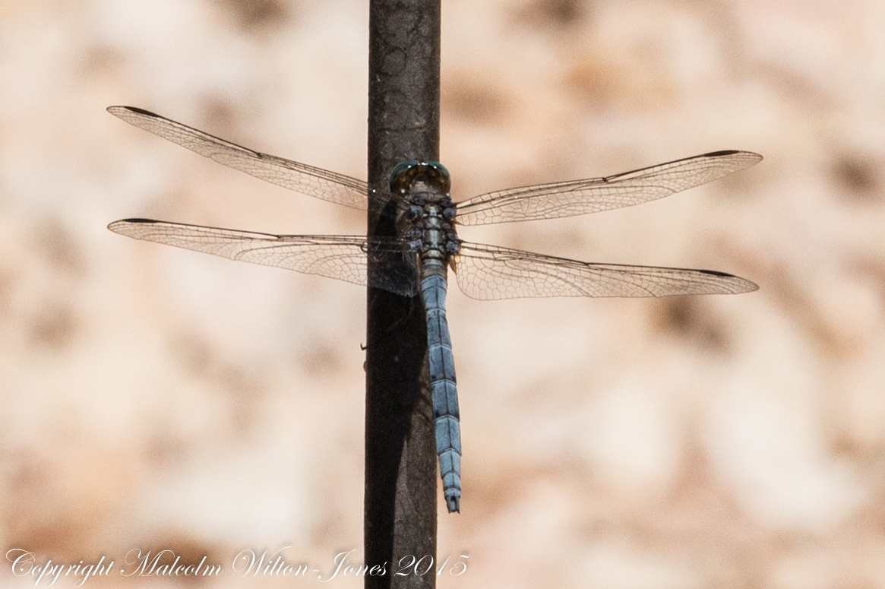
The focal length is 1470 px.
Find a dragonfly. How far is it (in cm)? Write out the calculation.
Location: (440, 244)
Endpoints: (108, 226), (754, 288)
Apparent size = sqrt((754 - 108)^2 + (288 - 226)^2) = 649 px
Actual size: about 6.3 cm
Depth = focal length * actual size / apparent size = 1470 * 6.3 / 649 = 14.3 cm
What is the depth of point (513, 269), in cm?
14.7
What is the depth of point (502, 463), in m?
0.156
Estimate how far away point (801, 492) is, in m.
0.153
